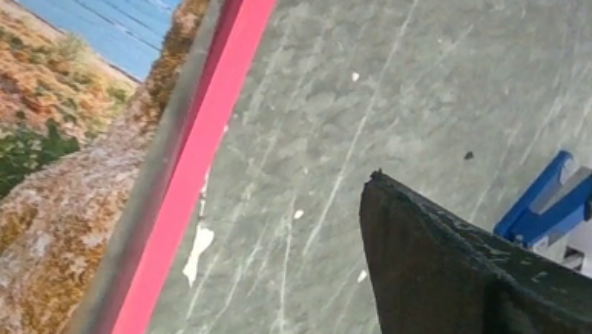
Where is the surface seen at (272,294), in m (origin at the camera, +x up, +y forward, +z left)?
(-0.082, 0.438, 0.017)

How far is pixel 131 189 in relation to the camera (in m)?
0.297

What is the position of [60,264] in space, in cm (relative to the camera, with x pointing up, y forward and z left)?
(-4.3, 28.1, 10.2)

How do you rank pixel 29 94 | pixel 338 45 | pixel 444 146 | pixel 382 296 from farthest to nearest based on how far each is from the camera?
pixel 444 146 → pixel 338 45 → pixel 29 94 → pixel 382 296

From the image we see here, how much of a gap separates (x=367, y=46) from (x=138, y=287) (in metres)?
0.214

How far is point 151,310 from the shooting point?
1.094ft

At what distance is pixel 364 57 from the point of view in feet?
1.427

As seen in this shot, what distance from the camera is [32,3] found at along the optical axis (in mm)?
233

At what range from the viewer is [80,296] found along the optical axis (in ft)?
0.965

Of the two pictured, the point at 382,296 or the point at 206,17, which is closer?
the point at 382,296

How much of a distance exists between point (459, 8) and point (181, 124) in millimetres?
278

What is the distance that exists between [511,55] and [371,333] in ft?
0.858

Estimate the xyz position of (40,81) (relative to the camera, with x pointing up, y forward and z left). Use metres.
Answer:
(0.033, 0.246, 0.099)

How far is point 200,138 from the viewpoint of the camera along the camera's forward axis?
320 millimetres

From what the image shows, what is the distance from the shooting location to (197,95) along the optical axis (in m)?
0.311

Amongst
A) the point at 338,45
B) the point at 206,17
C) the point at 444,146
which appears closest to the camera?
the point at 206,17

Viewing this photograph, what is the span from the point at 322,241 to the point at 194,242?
11.9cm

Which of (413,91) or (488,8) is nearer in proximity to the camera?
(413,91)

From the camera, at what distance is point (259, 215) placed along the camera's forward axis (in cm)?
40.3

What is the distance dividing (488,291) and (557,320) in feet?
0.049

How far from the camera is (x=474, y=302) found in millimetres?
95

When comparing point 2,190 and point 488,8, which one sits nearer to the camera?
point 2,190

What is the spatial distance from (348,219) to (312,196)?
0.052 m
